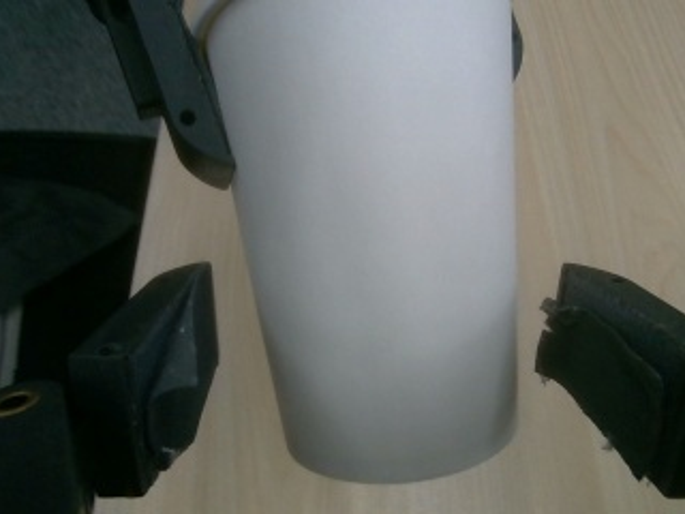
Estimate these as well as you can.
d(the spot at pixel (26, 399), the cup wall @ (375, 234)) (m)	0.06
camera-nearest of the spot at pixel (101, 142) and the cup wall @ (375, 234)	cup wall @ (375, 234)
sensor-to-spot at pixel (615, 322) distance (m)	0.08
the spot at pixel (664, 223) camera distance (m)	0.25
